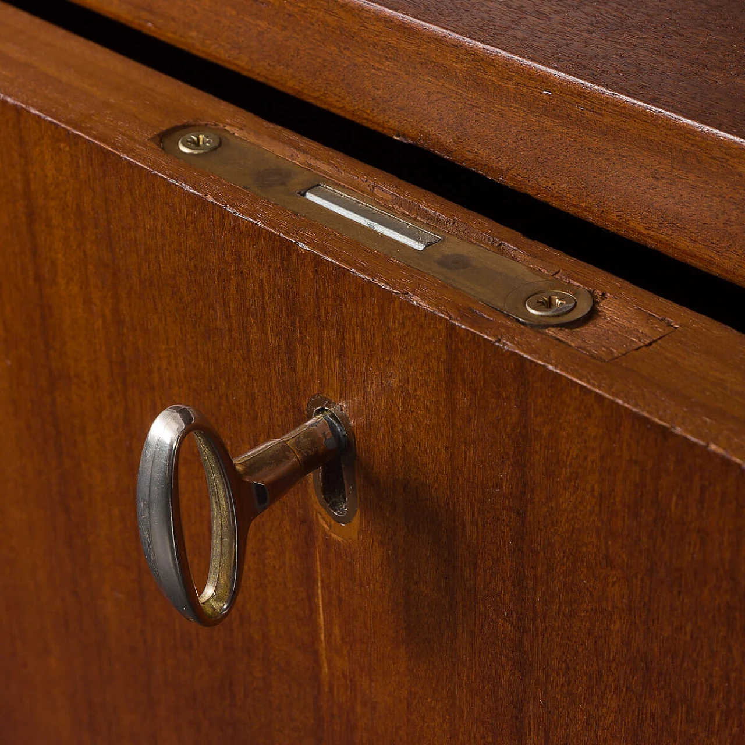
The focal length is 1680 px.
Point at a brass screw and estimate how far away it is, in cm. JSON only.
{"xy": [550, 303], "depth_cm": 21.1}
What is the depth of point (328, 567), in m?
0.245
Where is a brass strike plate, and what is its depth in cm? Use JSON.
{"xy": [382, 229], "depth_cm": 22.5}
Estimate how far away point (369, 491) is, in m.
0.231
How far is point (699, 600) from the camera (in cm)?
19.6
